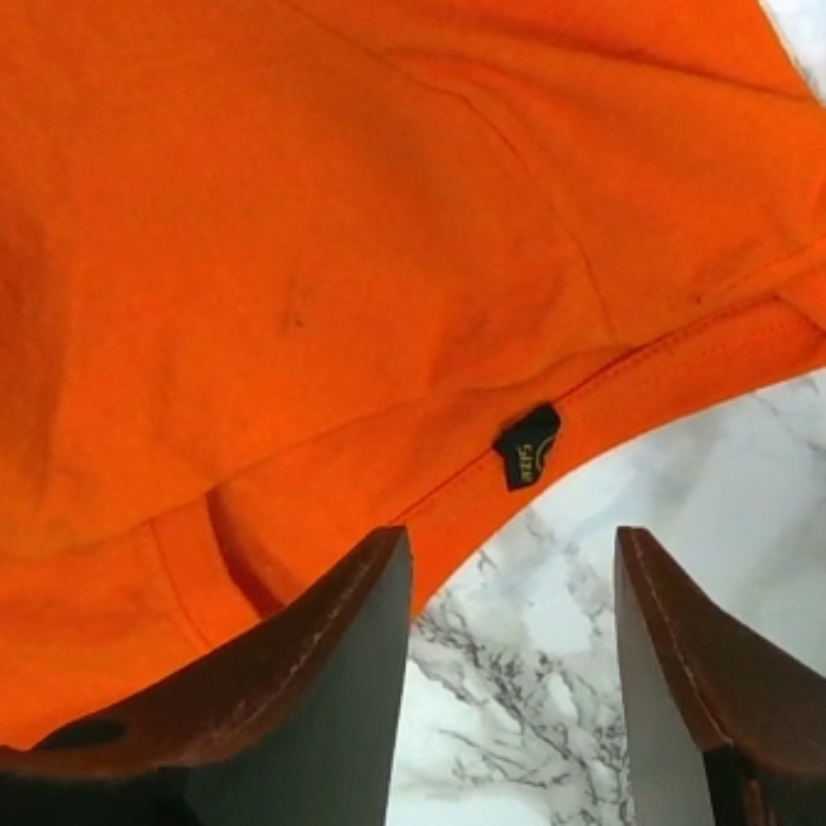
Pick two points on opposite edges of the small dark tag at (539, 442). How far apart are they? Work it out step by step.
Real size ≈ 1.6 cm
Edge pixels: (505, 467), (559, 429)
Size in pixels = √((559 - 505)² + (467 - 429)²) = 66 px
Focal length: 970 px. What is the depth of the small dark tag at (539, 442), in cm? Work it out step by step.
Distance = focal length × real size / size in pixels = 970 × 1.6 / 66 = 23.5 cm
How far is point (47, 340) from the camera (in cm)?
20.2
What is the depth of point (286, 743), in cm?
7.8
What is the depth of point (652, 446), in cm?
25.1
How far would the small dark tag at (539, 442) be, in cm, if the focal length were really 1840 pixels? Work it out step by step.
Distance = focal length × real size / size in pixels = 1840 × 1.6 / 66 = 44.6 cm
